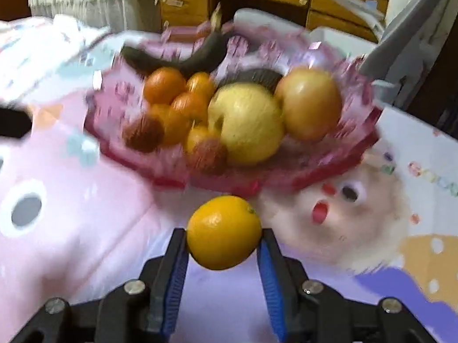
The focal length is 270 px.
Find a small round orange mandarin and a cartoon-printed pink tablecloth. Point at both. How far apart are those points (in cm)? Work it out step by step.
Small round orange mandarin: pixel (223, 231), depth ≈ 10.6 cm
Cartoon-printed pink tablecloth: pixel (80, 250), depth ≈ 19.5 cm
Offset across the image ≈ 12.7 cm
Depth offset = 19.5 - 10.6 = 8.9 cm
Total distance = sqrt(offset across the image^2 + depth offset^2) = sqrt(12.7^2 + 8.9^2) = 15.5 cm
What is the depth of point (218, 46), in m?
0.307
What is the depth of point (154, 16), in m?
1.408
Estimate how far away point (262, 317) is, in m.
0.166
